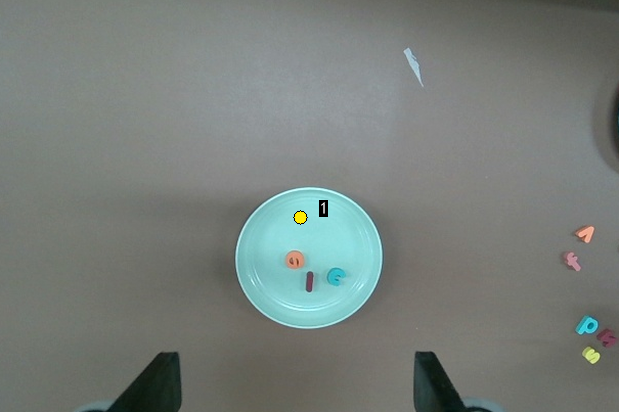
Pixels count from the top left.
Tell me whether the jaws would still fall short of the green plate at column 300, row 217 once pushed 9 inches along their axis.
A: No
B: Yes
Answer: B
